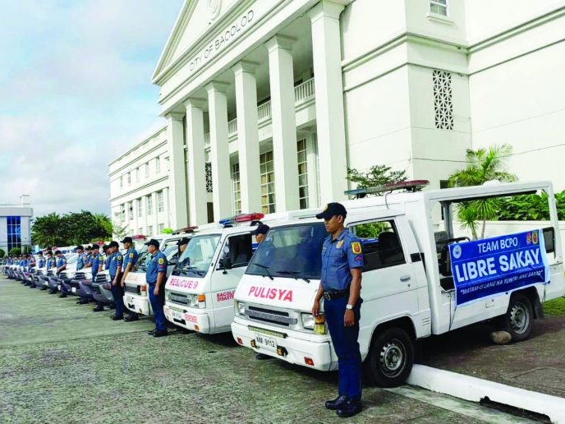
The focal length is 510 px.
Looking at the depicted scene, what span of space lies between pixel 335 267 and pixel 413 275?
1.39 metres

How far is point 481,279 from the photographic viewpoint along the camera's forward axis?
20.5ft

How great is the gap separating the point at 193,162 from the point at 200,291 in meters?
21.5

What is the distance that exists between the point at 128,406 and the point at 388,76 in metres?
14.3

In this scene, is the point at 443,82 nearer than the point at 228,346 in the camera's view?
No

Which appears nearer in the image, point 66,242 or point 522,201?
point 522,201

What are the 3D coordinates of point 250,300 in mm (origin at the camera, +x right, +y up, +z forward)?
(-359, -1002, 5761)

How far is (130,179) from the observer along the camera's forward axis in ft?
161

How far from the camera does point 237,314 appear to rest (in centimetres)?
606

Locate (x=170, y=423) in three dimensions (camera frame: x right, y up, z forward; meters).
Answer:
(-0.99, -1.87, 4.48)

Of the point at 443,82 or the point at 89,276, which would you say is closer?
the point at 89,276

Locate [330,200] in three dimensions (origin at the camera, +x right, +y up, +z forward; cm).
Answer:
(161, 37, 1699)

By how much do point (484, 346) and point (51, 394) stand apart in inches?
210

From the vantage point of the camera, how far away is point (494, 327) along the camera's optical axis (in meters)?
6.93

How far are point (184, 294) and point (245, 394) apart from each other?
2838 mm

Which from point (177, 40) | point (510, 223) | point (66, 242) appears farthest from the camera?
point (66, 242)

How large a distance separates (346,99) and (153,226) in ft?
92.7

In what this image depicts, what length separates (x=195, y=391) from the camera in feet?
17.6

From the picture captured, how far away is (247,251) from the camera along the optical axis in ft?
26.5

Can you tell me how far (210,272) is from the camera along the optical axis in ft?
24.7

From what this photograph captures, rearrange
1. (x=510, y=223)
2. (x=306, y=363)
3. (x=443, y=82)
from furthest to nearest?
1. (x=443, y=82)
2. (x=510, y=223)
3. (x=306, y=363)

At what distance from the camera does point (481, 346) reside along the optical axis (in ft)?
22.1

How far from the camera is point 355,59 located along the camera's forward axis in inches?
698
